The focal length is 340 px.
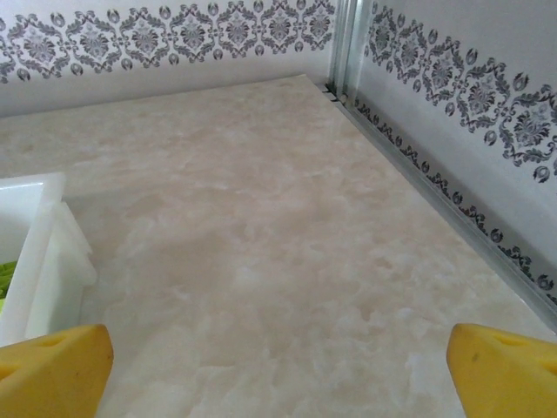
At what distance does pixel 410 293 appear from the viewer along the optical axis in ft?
0.828

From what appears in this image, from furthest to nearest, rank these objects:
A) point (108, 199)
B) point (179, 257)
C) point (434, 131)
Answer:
point (434, 131) > point (108, 199) > point (179, 257)

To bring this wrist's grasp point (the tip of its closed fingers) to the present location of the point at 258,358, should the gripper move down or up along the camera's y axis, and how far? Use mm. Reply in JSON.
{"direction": "down", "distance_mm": 57}

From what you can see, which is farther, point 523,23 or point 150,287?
point 523,23

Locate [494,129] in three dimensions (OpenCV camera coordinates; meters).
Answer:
(0.203, -0.078, 0.319)

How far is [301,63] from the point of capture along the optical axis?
517 mm

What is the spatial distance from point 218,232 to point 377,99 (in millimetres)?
329

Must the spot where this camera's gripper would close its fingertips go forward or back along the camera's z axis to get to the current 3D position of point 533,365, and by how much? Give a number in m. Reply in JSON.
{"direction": "back", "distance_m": 0.026}

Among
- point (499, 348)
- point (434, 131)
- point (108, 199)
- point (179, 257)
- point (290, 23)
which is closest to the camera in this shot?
point (499, 348)

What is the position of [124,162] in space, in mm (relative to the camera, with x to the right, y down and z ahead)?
(-163, -53, 361)

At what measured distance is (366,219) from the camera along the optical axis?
307 mm

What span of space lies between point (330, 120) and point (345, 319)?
0.271 metres

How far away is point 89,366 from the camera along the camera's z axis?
0.083 meters

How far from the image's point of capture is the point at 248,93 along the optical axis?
1.566 ft

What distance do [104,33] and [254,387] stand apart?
0.429 m

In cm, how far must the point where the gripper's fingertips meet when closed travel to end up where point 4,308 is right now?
13.8

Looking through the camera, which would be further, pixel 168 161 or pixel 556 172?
pixel 168 161

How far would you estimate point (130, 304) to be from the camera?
9.56 inches

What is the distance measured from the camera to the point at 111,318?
23.5 cm

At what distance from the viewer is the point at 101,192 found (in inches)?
12.82

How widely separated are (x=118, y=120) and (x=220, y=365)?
336mm

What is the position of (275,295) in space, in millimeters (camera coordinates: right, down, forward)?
(-2, 60, 250)

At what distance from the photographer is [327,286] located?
256 mm

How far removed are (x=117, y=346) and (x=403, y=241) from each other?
9.06 inches

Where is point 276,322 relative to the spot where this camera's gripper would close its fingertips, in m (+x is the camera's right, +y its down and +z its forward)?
(-0.002, 0.040, 0.142)

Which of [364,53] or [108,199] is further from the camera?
[364,53]

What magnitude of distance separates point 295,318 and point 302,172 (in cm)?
16.3
